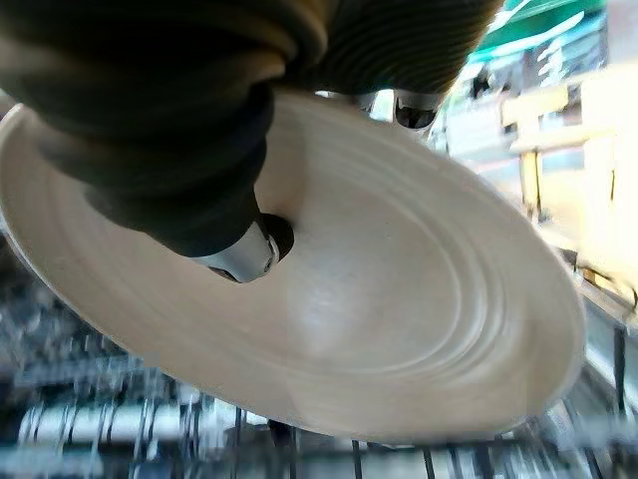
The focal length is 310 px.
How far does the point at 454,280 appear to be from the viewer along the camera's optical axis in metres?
0.11

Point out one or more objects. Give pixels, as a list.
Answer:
- plate [379, 298]

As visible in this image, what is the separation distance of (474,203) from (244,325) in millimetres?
144

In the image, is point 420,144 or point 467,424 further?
point 467,424

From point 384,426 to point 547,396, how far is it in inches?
4.12

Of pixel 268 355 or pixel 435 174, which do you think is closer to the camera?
pixel 435 174

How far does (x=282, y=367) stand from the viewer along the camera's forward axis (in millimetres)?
198

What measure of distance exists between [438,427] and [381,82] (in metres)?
0.17

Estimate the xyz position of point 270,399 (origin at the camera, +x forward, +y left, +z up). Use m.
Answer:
(0.207, 0.023, -0.096)

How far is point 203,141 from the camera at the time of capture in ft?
0.15

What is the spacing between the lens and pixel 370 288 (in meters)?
0.13

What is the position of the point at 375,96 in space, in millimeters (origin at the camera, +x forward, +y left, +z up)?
(76, -17, 38)

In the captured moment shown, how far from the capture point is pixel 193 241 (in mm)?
65

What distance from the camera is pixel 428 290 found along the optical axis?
116mm

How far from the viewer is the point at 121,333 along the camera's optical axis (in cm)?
17.0

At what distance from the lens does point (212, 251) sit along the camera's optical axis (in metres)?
0.07

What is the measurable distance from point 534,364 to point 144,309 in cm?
17.9

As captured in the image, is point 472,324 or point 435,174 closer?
point 435,174
